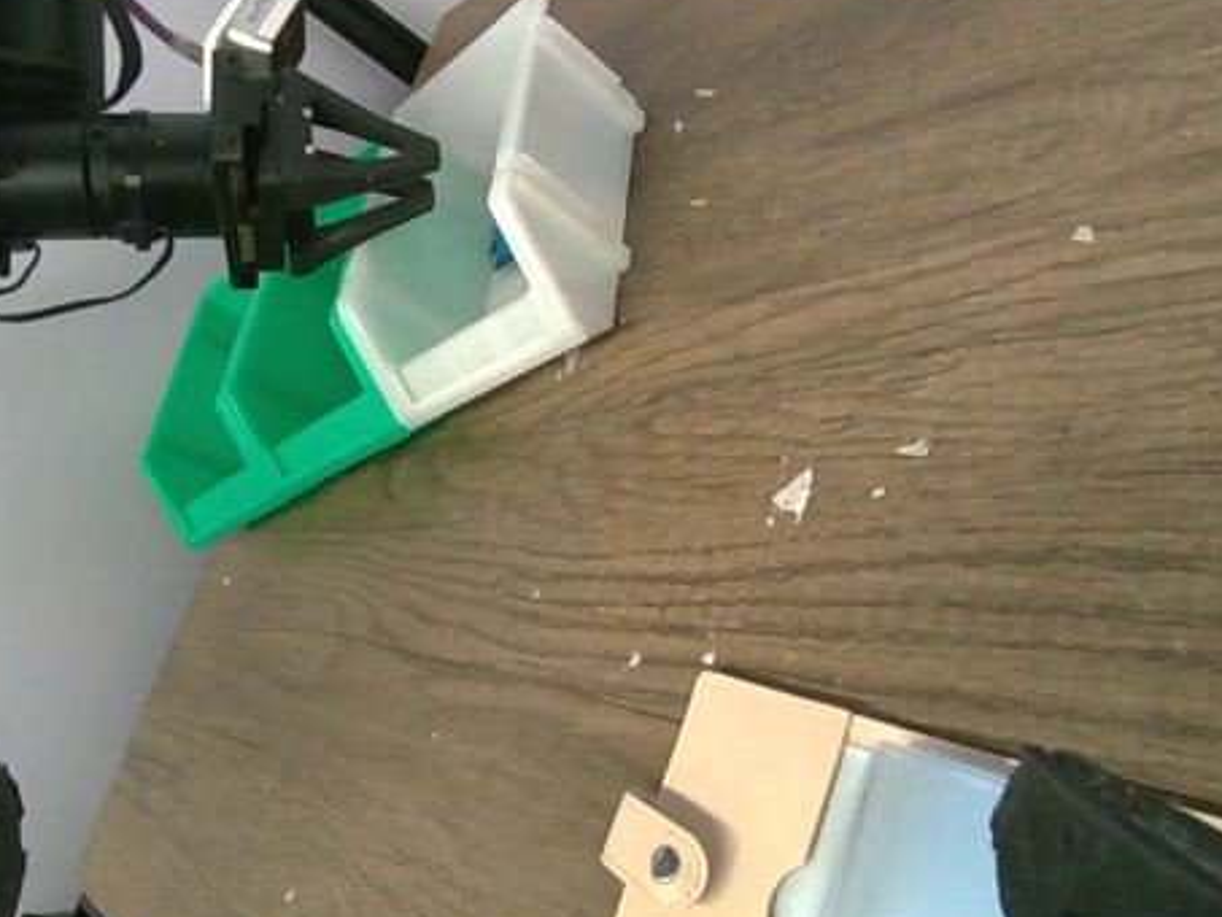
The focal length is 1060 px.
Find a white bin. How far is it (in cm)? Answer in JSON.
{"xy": [535, 122], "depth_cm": 45.2}
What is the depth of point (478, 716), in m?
0.41
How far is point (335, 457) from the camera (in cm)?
54.8
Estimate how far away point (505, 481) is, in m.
0.47
